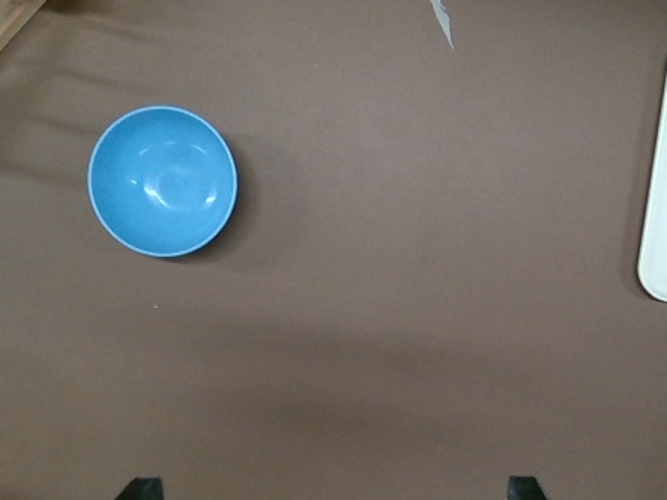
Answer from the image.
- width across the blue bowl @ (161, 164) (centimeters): 13.1
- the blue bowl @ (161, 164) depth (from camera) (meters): 0.550
